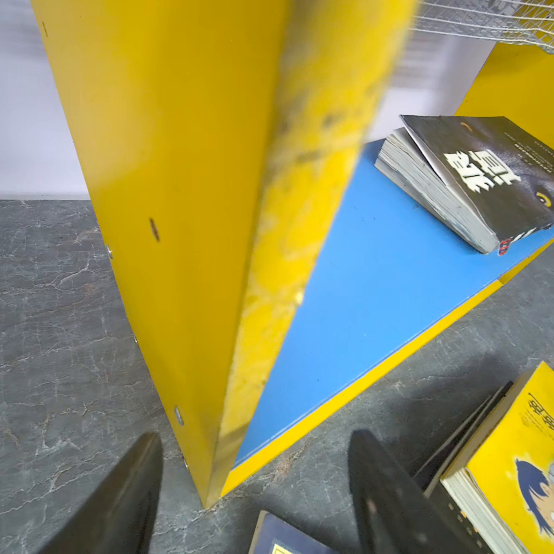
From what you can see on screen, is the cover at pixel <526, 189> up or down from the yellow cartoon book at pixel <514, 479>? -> Up
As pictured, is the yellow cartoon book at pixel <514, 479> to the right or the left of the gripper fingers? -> Right
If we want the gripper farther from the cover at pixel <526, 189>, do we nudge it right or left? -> Left
